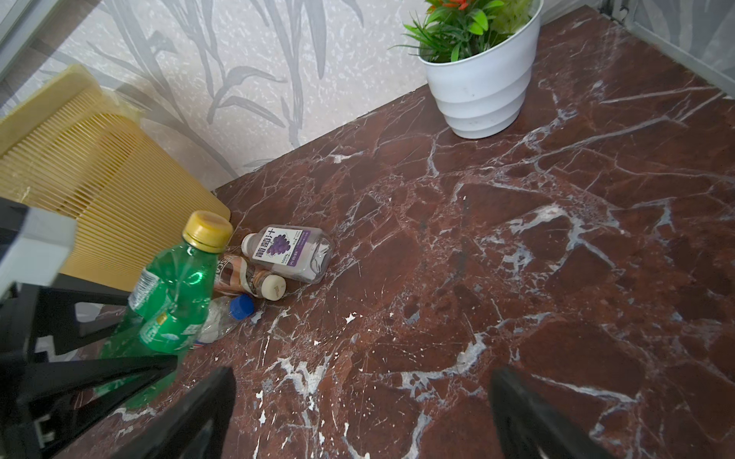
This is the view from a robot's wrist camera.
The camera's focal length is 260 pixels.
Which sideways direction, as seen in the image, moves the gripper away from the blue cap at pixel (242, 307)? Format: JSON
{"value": "right"}

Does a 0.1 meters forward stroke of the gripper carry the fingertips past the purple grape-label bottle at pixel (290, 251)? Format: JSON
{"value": false}

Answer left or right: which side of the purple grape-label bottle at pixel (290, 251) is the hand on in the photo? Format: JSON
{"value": "right"}

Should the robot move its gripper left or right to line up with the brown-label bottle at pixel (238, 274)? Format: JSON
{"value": "left"}

